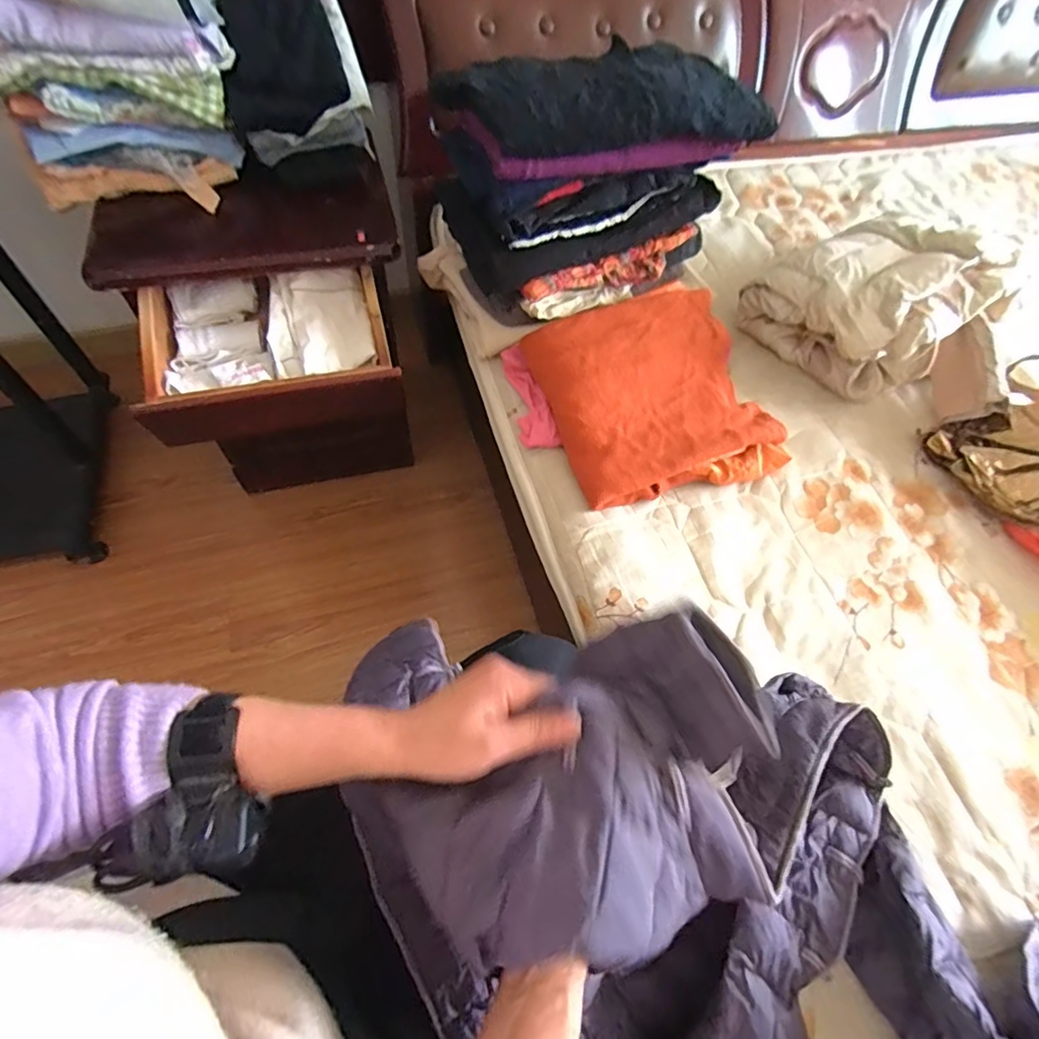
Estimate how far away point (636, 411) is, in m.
0.713
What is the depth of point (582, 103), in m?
0.633
